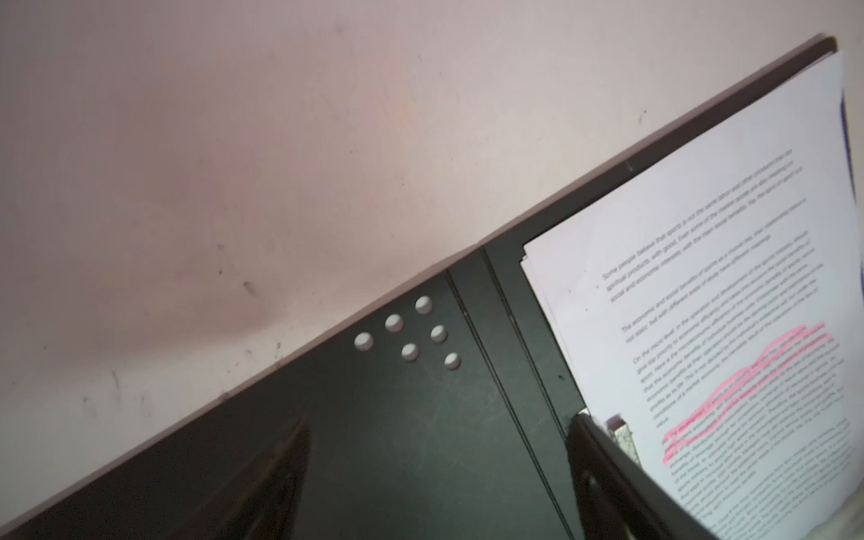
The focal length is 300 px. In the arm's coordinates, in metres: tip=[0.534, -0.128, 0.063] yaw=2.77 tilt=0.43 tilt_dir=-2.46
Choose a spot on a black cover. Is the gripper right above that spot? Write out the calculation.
Black cover: pixel (421, 421)
Going straight down, the gripper lands at: (407, 371)
Error right in the image ≈ 0.007 m
Error up in the image ≈ -0.025 m
Image right, in the arm's axes = (cos(yaw), sin(yaw)) = (cos(2.77), sin(2.77)) = (-0.932, 0.363)
Image up, in the arm's axes = (-sin(yaw), cos(yaw)) = (-0.363, -0.932)
Move = error right × image right + error up × image up = 0.007 × (-0.932, 0.363) + (-0.025) × (-0.363, -0.932) = (0.003, 0.026) m
Target = tip + move = (0.534, -0.128) + (0.003, 0.026) = (0.537, -0.102) m
Length of the move = √(0.003² + 0.026²) = 0.026 m
Lined up (within 0.02 m)? 0.026 ≥ 0.02, so no
